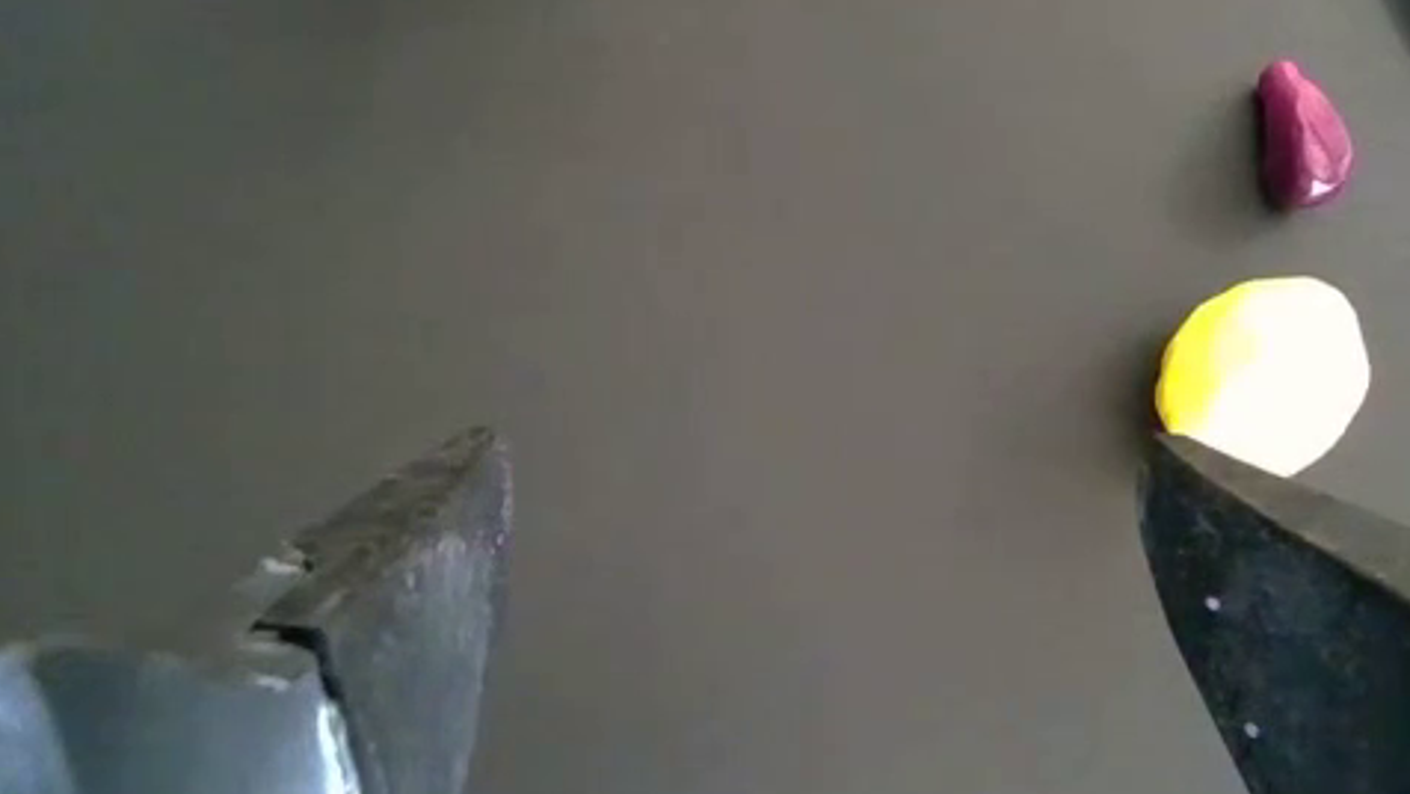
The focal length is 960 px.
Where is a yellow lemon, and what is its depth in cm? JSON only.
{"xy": [1263, 386], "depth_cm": 26.1}
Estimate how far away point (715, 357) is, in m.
0.277
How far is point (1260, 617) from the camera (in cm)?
8.4
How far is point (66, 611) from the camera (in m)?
0.226
